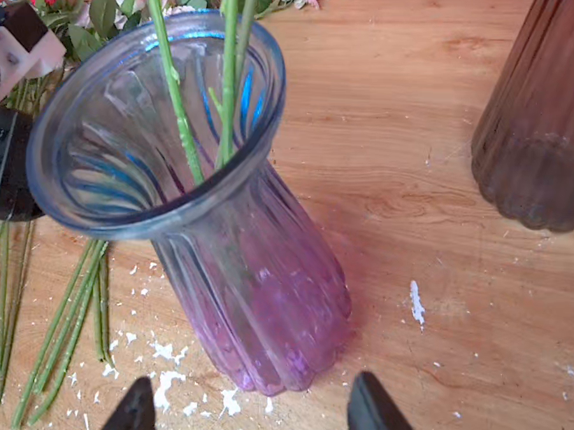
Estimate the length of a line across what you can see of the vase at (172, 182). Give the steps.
Real span ≈ 18.6 cm
Edges: (130, 31), (228, 377)
Span in pixels = √((228 − 130)² + (377 − 31)²) = 360 px
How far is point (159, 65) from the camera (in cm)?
19.6
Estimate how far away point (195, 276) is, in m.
0.186
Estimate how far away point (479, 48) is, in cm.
43.2
